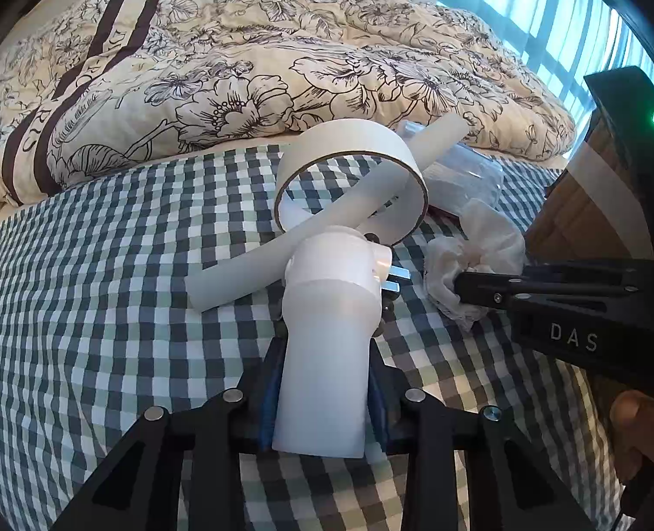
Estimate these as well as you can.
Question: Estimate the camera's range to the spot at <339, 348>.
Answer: approximately 89 millimetres

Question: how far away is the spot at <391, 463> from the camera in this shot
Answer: approximately 92 millimetres

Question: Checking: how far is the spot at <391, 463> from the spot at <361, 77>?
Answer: approximately 305 millimetres

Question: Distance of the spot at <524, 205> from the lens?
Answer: approximately 224 millimetres

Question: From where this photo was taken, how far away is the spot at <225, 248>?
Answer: approximately 152 millimetres

